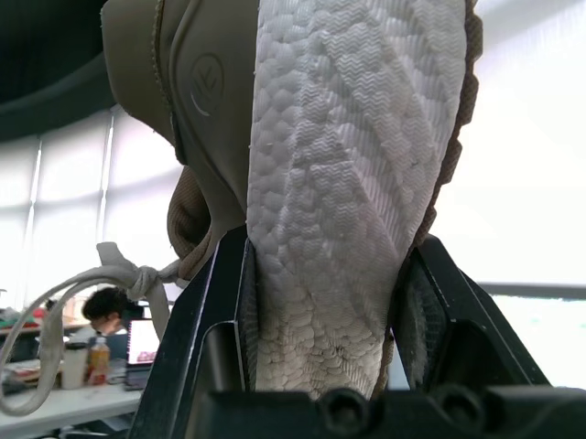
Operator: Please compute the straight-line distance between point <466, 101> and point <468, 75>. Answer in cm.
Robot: 0.5
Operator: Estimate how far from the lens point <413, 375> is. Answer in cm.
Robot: 7.0
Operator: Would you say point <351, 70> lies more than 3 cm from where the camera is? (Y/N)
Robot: Y
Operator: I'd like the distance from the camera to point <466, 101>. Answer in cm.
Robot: 6.8
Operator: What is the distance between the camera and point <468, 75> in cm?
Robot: 6.7
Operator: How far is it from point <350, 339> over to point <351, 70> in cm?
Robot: 5.9
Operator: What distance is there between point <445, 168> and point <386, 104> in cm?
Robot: 1.9
